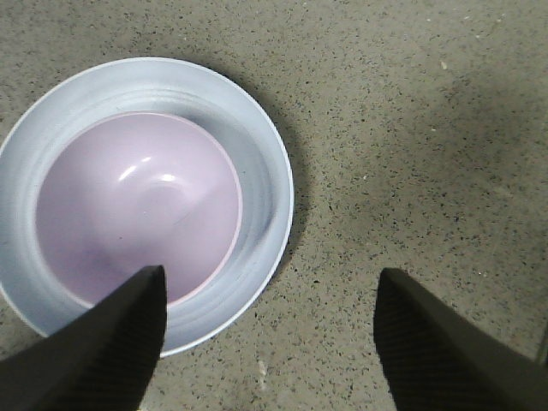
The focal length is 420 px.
The displacement from the fingertips to the bowl seen at 180,89 in the end-effector frame is 7.4 centimeters left, 2.3 centimeters up and 25.2 centimeters forward.
